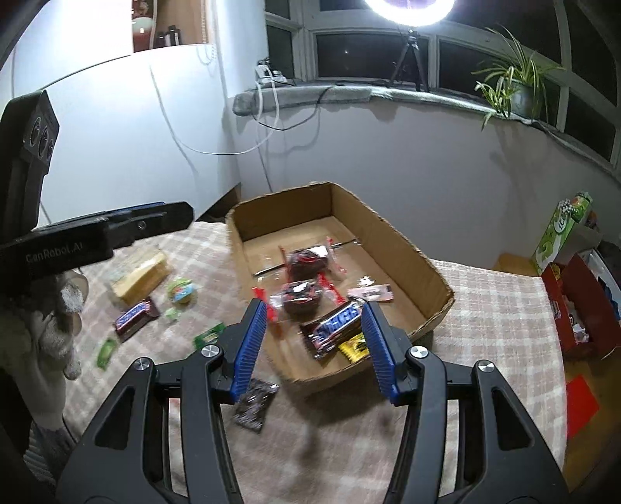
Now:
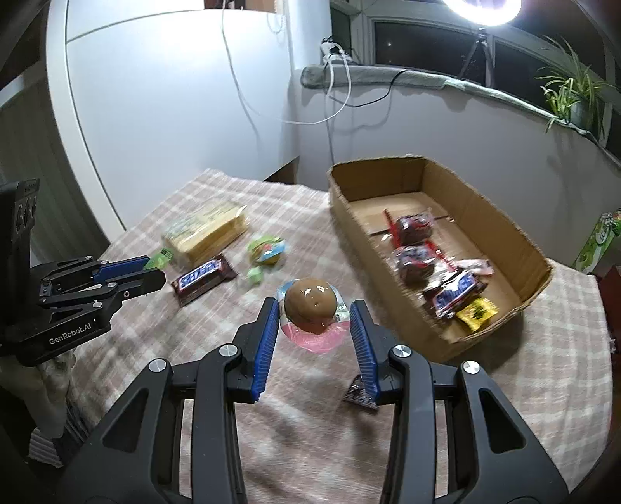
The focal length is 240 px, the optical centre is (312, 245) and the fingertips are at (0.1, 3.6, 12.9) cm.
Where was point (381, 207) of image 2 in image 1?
[284, 240]
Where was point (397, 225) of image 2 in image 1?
[289, 260]
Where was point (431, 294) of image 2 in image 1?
[310, 328]
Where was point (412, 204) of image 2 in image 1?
[318, 232]
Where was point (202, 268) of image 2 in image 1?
[134, 309]
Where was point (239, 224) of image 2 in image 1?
[162, 268]
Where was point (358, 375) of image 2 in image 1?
[243, 400]
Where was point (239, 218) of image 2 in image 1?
[161, 263]
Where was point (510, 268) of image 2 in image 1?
[415, 291]
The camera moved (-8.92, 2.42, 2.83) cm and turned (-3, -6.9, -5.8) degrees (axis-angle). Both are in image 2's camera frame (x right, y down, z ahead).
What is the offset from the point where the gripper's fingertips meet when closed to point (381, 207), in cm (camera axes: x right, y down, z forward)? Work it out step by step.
Match in image 1: (284, 240)
Lens distortion: small
Corrected for the turn = (284, 240) rotated by (3, 6.9, 5.8) degrees = (314, 226)
Shift in x = 314 - 381 = -67 px
Pixels from centre = 314 - 312 = 2 px
Depth = (focal length · move right - pixels from centre · move ahead) / shift = (240 · (-8.92) - 2 · 2.83) / (-67) = (-2140.8 - 5.66) / (-67) = -2146.46 / (-67) = 32.0 cm
Right of the camera ≈ 9.6 cm
Down from the camera ≈ -5.2 cm
From the fingertips = (right, down, depth) - fingertips = (9.6, -5.2, 32.0) - (0.1, 3.6, 12.9) = (9.5, -8.8, 19.1) cm
Would the fingertips close on that exact spot? no
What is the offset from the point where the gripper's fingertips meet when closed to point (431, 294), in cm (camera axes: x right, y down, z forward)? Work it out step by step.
Match in image 1: (310, 328)
Lens distortion: too large to triangulate
Estimated depth ≈ 19.3 cm
Right of the camera ≈ 10.7 cm
Down from the camera ≈ 4.4 cm
From the fingertips = (right, down, depth) - fingertips = (10.7, 4.4, 19.3) - (0.1, 3.6, 12.9) = (10.6, 0.8, 6.4) cm
Would the fingertips close on that exact spot? no
